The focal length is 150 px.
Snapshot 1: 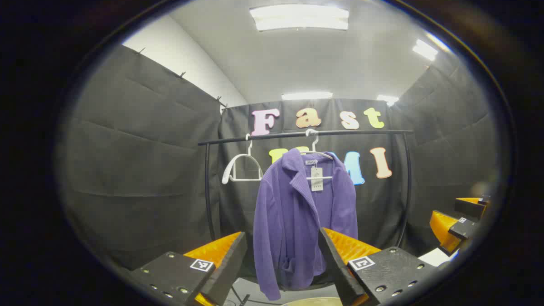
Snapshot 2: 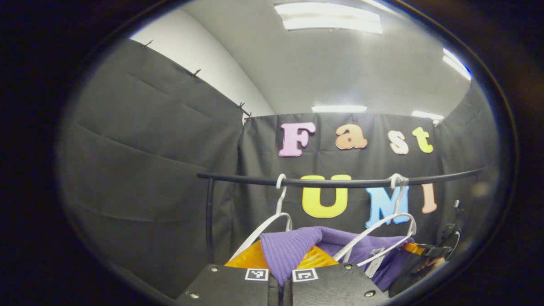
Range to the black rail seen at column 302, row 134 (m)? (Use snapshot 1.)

0.563 m

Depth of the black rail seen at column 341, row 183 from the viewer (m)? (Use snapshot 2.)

0.256 m

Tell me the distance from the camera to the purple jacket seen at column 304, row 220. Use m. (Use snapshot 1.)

0.419 m

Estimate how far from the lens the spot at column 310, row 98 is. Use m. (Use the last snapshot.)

2.572 m

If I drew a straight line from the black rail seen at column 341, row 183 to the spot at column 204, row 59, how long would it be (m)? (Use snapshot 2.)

1.920 m

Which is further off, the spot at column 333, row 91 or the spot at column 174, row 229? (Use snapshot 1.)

the spot at column 333, row 91

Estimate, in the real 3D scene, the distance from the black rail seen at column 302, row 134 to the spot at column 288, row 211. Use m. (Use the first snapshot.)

0.332 m

